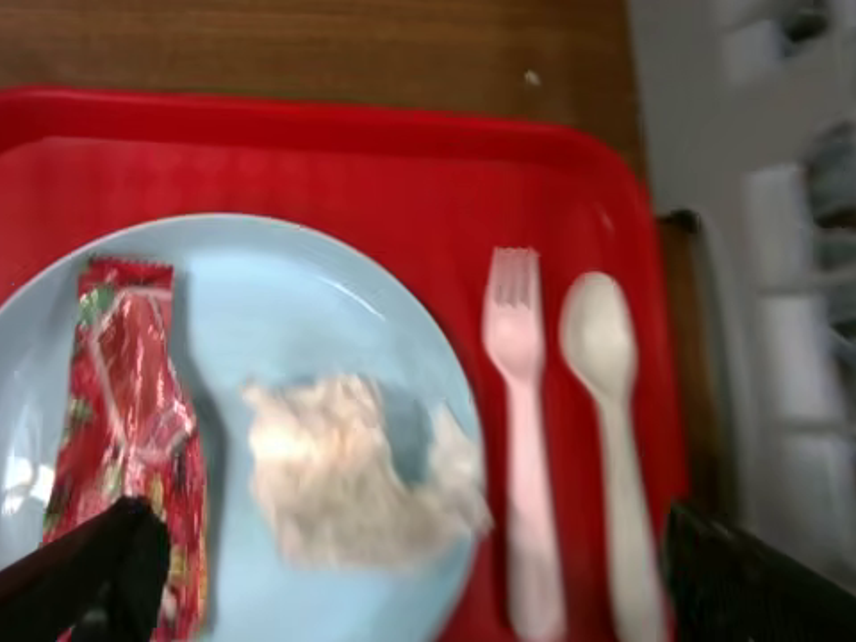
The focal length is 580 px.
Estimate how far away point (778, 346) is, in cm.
22.3
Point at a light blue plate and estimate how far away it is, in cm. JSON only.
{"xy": [309, 339], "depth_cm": 23.0}
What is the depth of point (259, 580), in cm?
21.0
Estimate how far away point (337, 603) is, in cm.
21.4
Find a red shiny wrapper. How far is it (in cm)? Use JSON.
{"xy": [125, 419], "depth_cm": 19.9}
